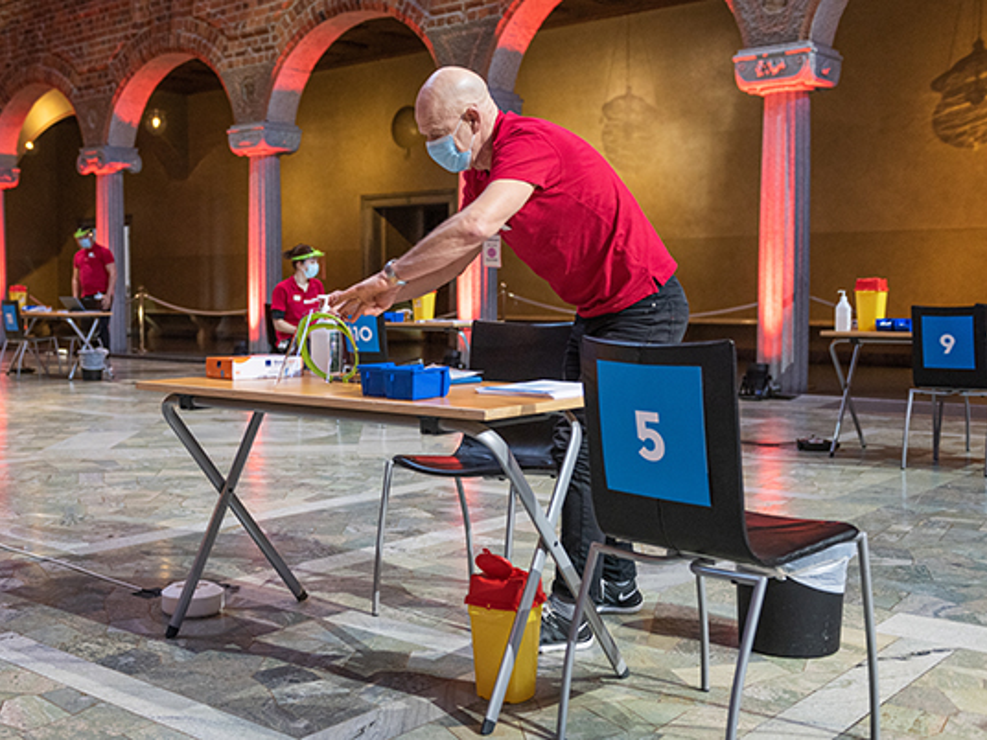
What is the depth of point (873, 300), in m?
6.578
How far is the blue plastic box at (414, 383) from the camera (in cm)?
260.4
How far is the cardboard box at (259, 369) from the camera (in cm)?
316.6
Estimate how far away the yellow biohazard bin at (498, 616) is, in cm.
262.5
